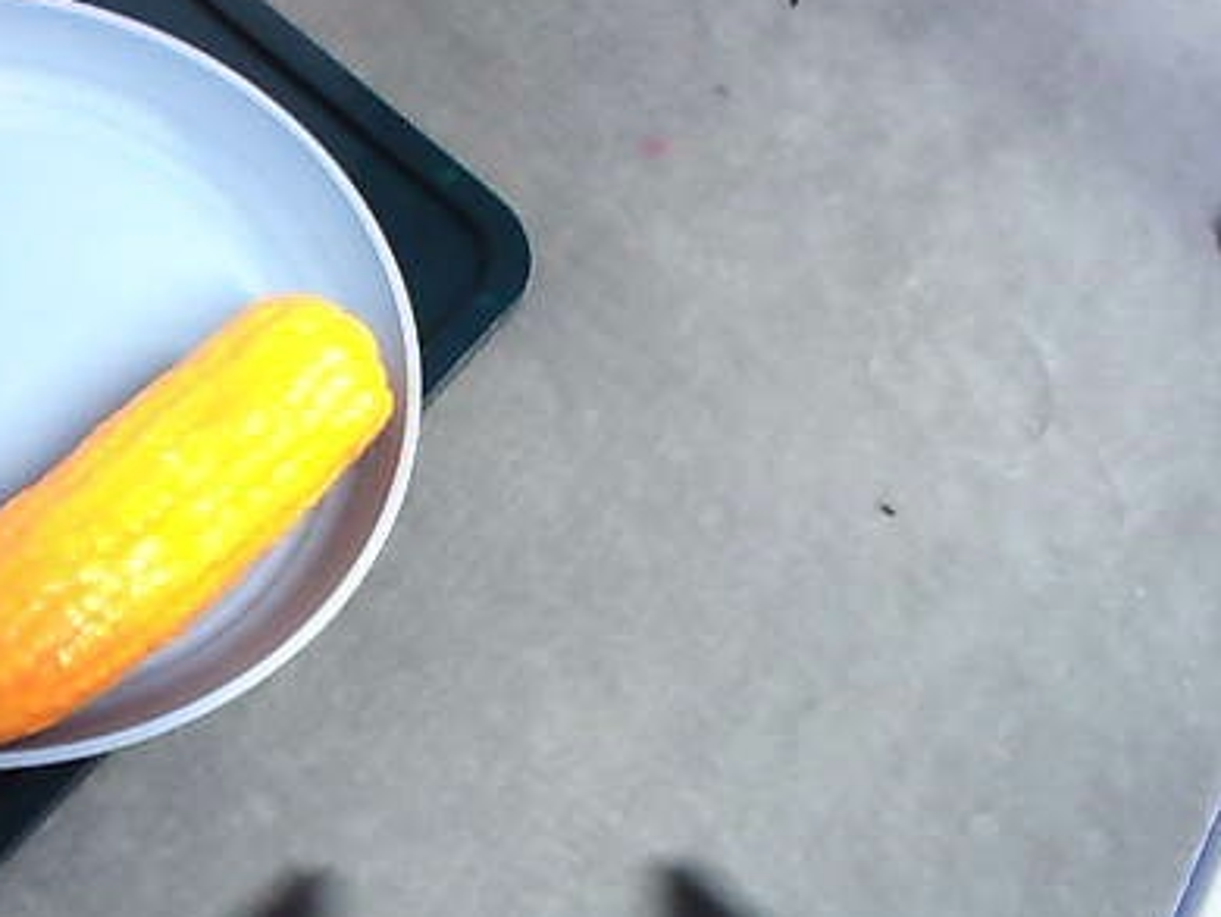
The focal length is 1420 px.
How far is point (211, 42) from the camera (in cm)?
41.5
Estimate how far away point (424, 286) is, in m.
0.404
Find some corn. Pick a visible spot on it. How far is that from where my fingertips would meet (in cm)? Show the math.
Where the fingertips would meet: pixel (507, 903), depth ≈ 12.3 cm
Corn: pixel (145, 521), depth ≈ 30.3 cm
Forward = object depth − fingertip depth = 30.3 − 12.3 = 18.0 cm
Right of the fingertips ≈ -7.6 cm
Down from the fingertips ≈ -3.8 cm
Distance = √(forward² + right² + down²) = √(18.0² + (-7.6)² + (-3.8)²) = 19.9 cm
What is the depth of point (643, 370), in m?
0.419
